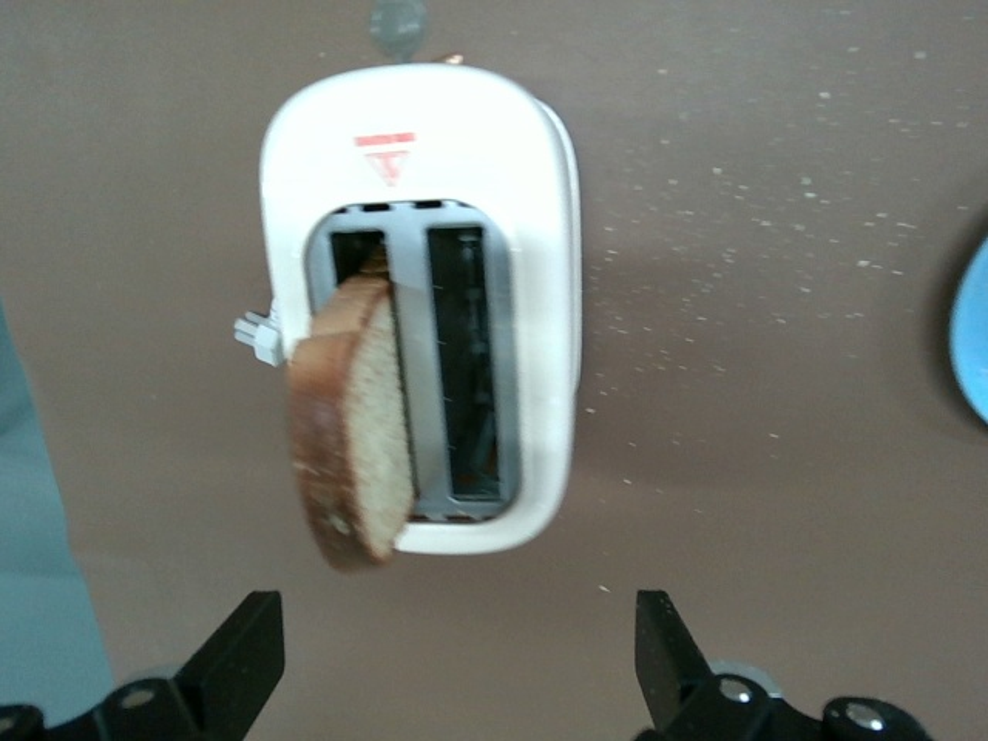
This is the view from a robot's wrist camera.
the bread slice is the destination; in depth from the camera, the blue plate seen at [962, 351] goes closer
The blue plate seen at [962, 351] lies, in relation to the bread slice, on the right side of it in the image.
